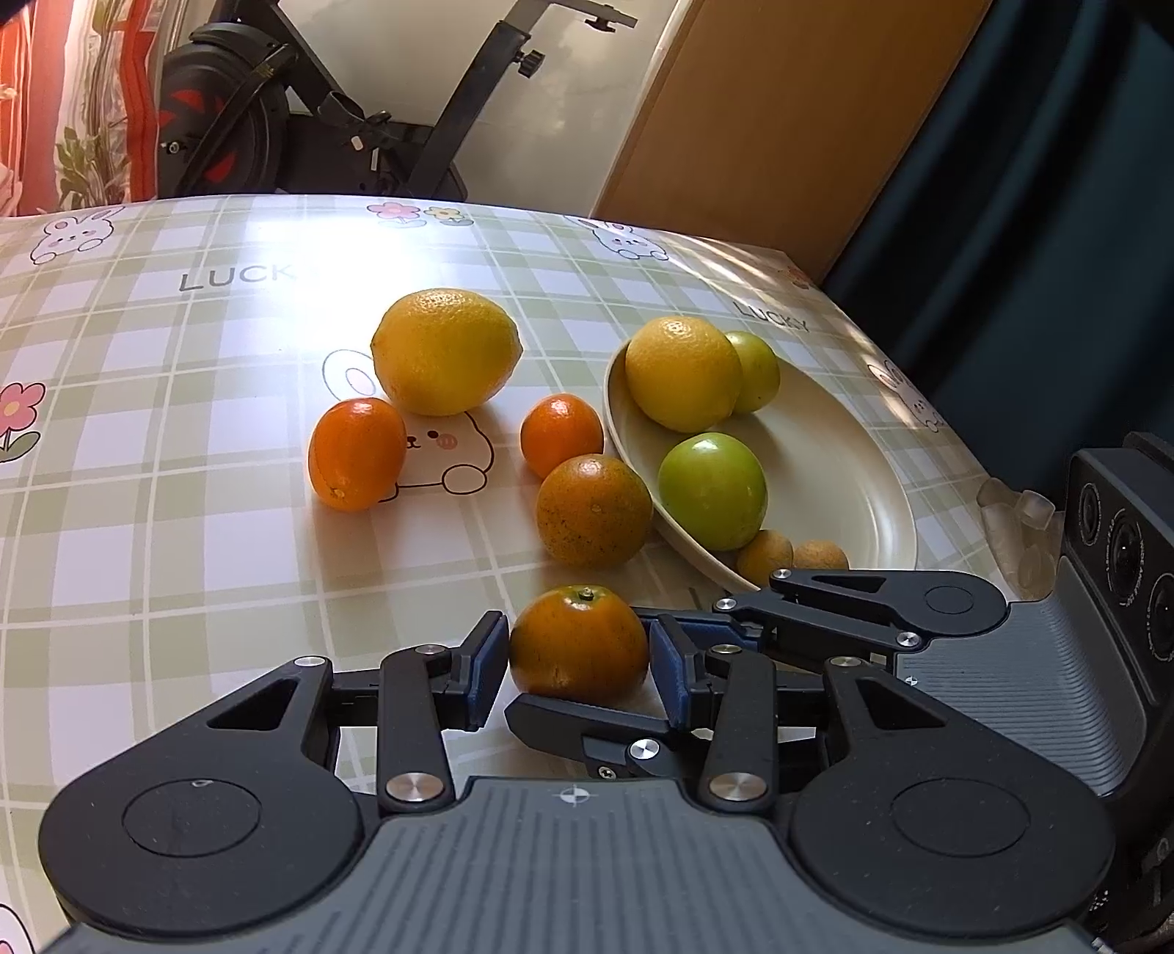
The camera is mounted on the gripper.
Horizontally in the image, is the plate at <833, 485> on the left or the right of the yellow lemon at <446, 349>?
=> right
From the viewpoint of the camera, is the green fruit at <711, 478> to the right or left of the small orange at <356, 455>?
=> right
With the gripper camera view in mind, would the green fruit at <711, 478> be wider than 2.7 centimetres?
=> Yes
Using the plate at <833, 485> as the baseline, is the yellow lemon at <446, 349> farther from the camera or closer to it?
=> closer
Is the small orange at <356, 455> closer to the camera than the plate at <833, 485>? Answer closer if so, farther if not.
=> closer
